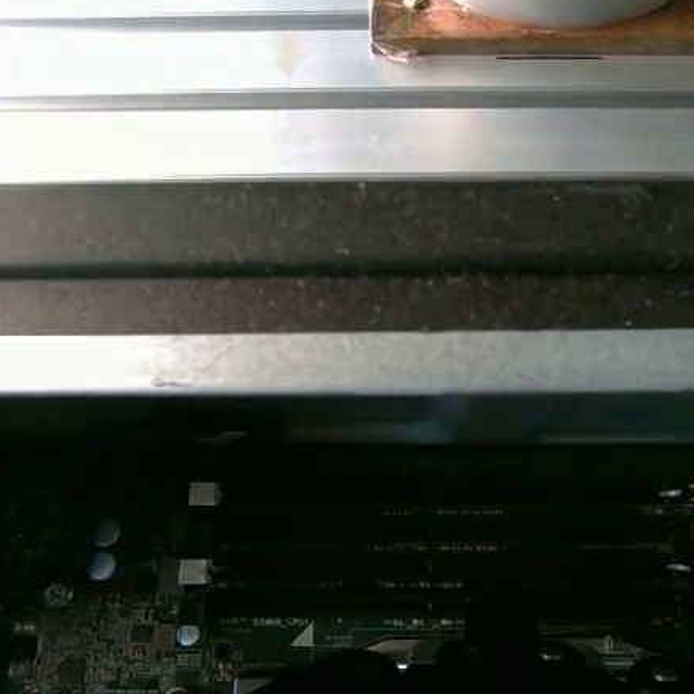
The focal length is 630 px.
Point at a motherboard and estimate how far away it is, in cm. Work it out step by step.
Pixel: (189, 566)
Opposite edges: (418, 448), (418, 662)
Size in the image = 662 − 448 = 214 px
Actual size ≈ 6.0 cm
Distance = focal length × actual size / size in the image = 630 × 6.0 / 214 = 17.7 cm
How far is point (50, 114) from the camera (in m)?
0.26
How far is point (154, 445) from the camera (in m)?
0.19
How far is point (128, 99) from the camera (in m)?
0.26
